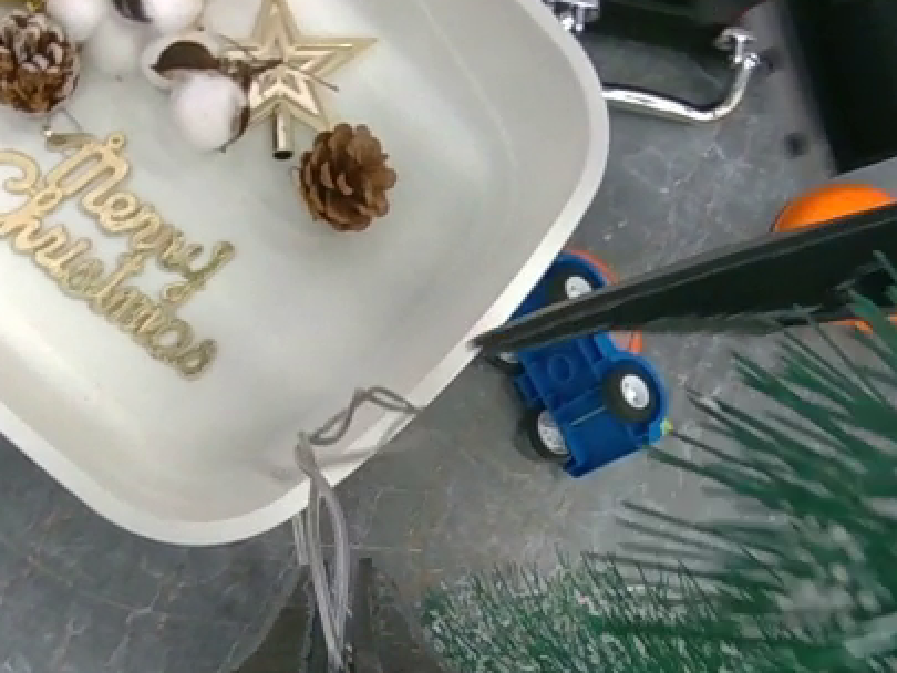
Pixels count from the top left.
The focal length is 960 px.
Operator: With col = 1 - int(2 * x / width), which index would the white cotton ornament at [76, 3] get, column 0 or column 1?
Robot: Column 1.
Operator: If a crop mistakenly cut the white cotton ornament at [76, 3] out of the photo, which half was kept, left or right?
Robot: Right.
